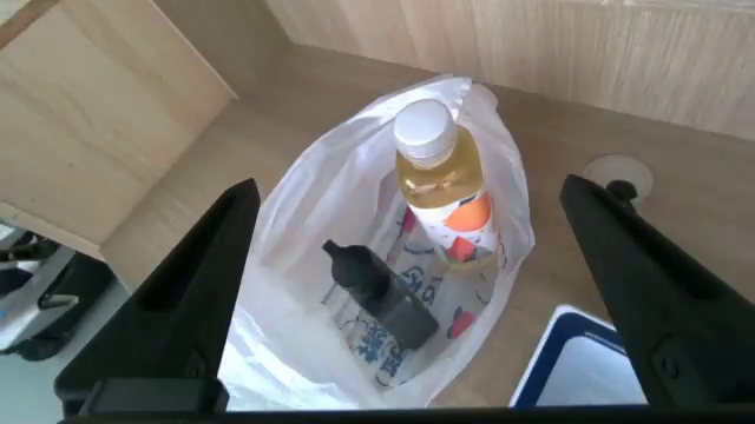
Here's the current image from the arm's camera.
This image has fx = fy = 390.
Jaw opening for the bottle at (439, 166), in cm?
5.8 cm

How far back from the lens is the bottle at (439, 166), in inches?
10.3 in

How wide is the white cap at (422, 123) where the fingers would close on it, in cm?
3.9 cm

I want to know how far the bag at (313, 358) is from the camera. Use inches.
11.5 in

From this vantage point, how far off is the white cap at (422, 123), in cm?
25.1 cm

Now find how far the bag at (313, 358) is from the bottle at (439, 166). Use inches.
6.8 in

